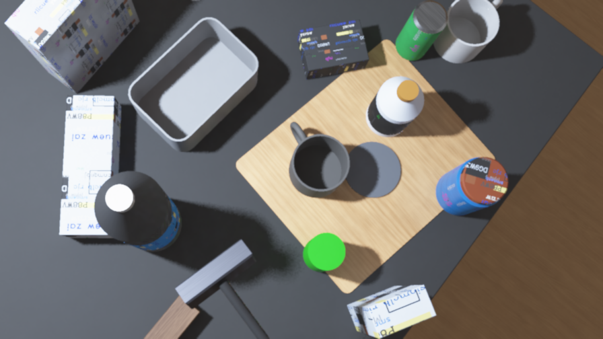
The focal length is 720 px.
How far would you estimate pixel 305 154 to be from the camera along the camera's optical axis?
114.8cm

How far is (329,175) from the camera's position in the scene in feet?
3.757

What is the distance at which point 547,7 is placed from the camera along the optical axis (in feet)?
6.779

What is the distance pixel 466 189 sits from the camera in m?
1.018

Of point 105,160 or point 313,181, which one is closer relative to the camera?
point 105,160

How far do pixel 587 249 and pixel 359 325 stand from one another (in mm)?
1132

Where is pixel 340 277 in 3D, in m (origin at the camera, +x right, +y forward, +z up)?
(0.061, 1.123, -0.170)

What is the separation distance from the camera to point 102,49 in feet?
3.650

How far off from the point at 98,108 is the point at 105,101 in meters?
0.015

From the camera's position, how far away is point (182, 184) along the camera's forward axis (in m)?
1.130

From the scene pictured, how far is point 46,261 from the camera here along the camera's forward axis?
1094 millimetres

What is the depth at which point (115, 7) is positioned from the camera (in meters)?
1.052

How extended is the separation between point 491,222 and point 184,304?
3.684 ft

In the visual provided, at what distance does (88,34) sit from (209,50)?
0.207 m

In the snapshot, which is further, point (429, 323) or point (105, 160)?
point (429, 323)

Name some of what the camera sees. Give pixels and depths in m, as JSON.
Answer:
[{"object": "bottle", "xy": [394, 106], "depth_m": 1.044}, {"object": "mug", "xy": [317, 163], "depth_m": 1.147}, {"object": "box", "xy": [88, 161], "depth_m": 1.061}]

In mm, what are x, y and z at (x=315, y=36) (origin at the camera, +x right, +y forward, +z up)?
(23, 1136, 211)

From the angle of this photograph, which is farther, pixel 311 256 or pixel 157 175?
pixel 157 175
